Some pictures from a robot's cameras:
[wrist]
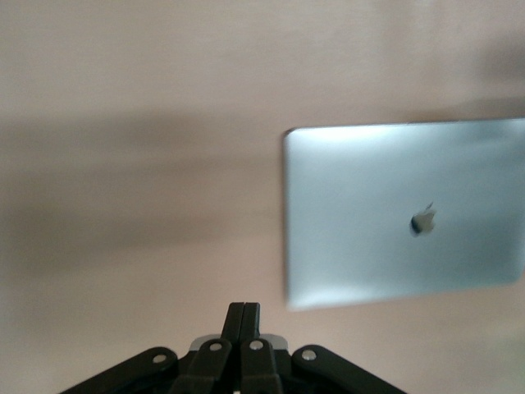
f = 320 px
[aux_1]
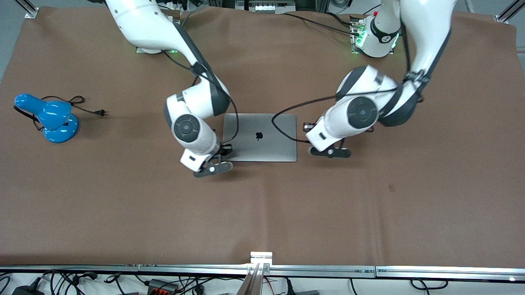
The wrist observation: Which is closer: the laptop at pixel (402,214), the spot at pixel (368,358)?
the laptop at pixel (402,214)
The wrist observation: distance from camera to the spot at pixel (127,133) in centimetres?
~30.2cm
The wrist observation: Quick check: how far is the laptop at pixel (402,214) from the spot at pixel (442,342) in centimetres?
~23.2cm
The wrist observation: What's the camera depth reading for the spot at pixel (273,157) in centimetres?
~32.7cm
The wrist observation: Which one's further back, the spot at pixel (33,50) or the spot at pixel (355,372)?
the spot at pixel (33,50)
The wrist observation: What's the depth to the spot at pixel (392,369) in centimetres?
~46.2cm
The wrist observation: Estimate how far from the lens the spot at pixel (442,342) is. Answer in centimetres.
~45.3cm
